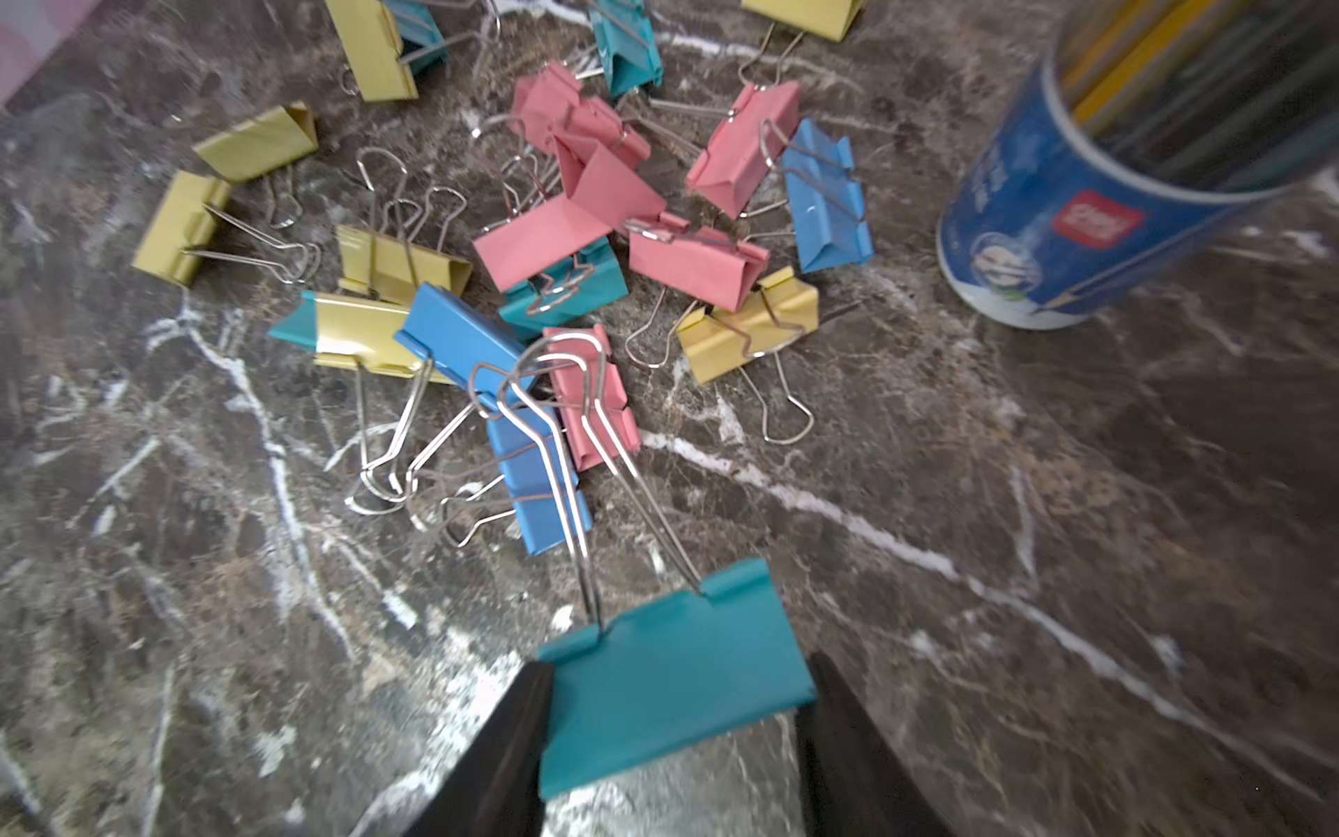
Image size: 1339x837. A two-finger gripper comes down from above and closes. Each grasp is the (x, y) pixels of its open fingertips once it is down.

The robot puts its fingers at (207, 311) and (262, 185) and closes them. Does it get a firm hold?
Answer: Yes

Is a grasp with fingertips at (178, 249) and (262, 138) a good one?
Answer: No

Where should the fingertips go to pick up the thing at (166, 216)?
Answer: [[162, 296], [252, 183]]

